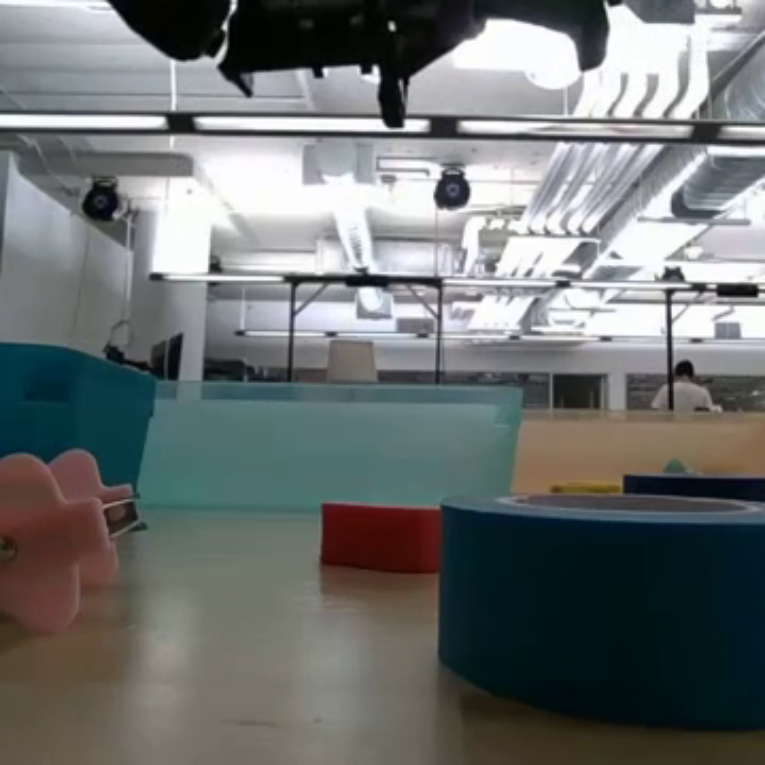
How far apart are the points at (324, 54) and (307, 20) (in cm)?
2.8
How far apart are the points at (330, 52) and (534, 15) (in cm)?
16.7
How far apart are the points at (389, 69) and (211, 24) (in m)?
0.148
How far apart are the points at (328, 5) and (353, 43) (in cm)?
3.5
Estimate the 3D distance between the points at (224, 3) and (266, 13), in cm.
3.4
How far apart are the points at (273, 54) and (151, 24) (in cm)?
9.6
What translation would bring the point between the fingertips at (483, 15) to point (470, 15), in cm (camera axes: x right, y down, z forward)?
-1.1, 0.4, -0.8
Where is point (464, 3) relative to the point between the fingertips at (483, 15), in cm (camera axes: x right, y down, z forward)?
-1.6, -0.6, -0.8
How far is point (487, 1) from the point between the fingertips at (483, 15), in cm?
2.2
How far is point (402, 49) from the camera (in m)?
0.581
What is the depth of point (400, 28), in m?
0.551
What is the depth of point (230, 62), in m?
0.580
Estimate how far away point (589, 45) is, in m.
0.567
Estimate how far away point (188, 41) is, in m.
0.556
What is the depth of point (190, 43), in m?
0.560
